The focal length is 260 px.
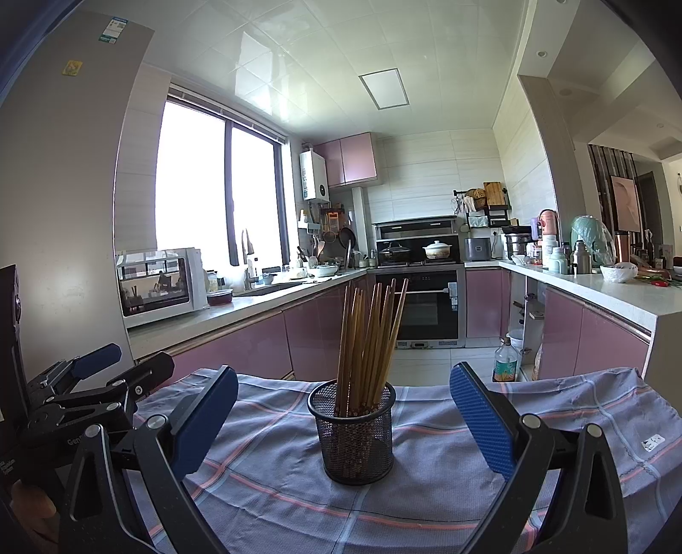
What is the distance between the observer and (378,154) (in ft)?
8.792

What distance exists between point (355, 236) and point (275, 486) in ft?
9.371

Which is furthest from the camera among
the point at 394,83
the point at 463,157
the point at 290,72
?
the point at 463,157

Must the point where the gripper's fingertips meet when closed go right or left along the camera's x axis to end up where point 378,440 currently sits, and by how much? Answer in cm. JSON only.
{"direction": "right", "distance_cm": 3.4}

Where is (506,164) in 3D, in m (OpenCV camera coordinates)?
(1.689, -1.348, 2.075)

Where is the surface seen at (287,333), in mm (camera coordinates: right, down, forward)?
(-260, 179, 1197)

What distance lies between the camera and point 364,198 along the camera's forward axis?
9.318ft

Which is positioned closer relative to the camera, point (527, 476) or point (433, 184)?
point (527, 476)

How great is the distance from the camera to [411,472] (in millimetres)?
230

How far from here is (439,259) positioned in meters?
2.349

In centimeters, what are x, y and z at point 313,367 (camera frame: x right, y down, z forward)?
(-16.7, 41.0, 142.9)

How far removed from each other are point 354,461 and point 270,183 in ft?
8.179

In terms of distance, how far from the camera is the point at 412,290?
232.8 cm

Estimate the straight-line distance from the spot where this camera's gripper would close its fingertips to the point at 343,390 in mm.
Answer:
163

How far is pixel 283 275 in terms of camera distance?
2.049 m

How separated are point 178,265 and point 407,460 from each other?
0.922m

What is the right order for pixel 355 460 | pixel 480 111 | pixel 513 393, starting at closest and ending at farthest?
pixel 355 460 → pixel 513 393 → pixel 480 111

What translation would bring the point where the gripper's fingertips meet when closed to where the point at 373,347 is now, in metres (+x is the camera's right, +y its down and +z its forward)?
(0.033, 0.022, 0.157)

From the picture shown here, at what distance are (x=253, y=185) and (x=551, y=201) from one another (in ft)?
7.651

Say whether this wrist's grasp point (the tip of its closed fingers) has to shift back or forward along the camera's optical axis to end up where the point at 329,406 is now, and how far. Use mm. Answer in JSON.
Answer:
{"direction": "forward", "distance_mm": 142}

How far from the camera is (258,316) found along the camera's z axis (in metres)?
1.024

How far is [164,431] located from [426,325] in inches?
96.31

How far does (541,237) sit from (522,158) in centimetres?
79.7

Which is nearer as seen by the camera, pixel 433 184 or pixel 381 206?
pixel 433 184

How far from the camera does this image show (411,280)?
2.315m

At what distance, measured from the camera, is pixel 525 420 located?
6.4 cm

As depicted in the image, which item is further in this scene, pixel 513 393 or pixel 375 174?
pixel 375 174
